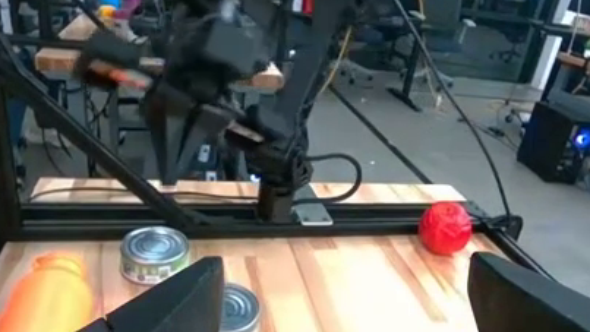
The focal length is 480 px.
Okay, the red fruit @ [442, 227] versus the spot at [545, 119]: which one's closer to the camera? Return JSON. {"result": "red fruit @ [442, 227]"}
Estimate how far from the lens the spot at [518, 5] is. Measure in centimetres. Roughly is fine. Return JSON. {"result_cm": 516}
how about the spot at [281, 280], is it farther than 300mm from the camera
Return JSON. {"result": true}
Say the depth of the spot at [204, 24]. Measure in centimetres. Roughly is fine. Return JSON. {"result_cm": 39}
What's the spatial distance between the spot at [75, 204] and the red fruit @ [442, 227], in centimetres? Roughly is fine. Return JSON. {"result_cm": 54}
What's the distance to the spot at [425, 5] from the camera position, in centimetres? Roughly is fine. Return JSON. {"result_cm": 480}
